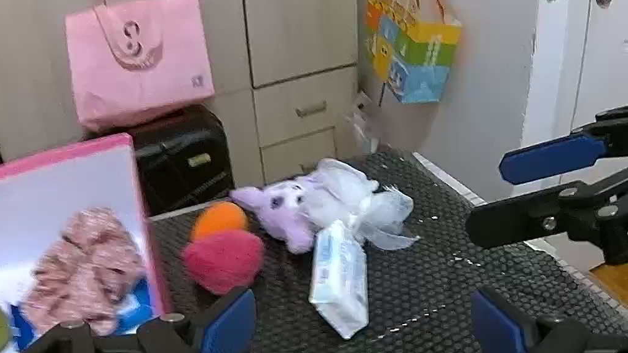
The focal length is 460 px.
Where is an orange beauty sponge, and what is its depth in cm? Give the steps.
Position in the image: (224, 216)
Endpoints: (194, 224), (245, 213)
Size in pixels = √((245 − 194)² + (224 − 213)²) = 52 px
Physical size ≈ 4.6 cm
Depth = focal length × physical size / size in pixels = 460 × 4.6 / 52 = 40.7 cm
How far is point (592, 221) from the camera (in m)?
0.138
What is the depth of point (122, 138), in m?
0.356
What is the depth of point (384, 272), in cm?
37.8
